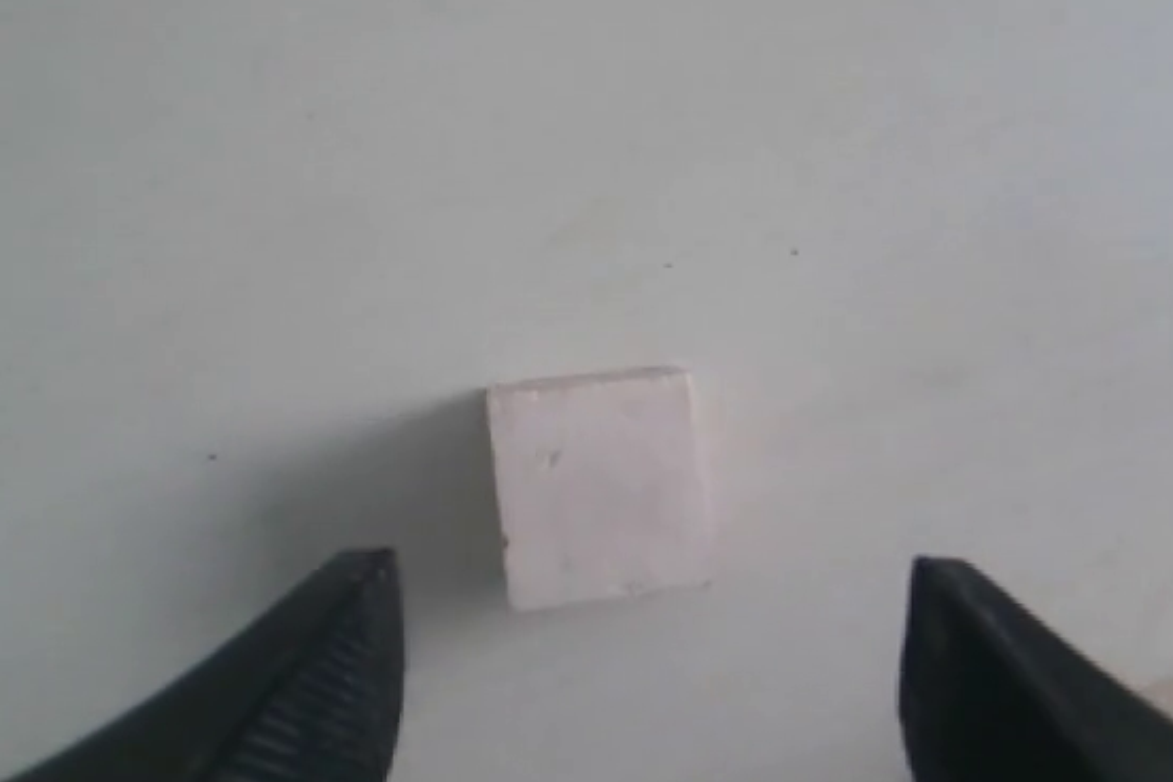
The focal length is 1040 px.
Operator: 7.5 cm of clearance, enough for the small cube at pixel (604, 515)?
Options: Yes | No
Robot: Yes
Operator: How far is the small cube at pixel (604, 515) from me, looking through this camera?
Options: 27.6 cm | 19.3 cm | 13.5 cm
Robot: 19.3 cm
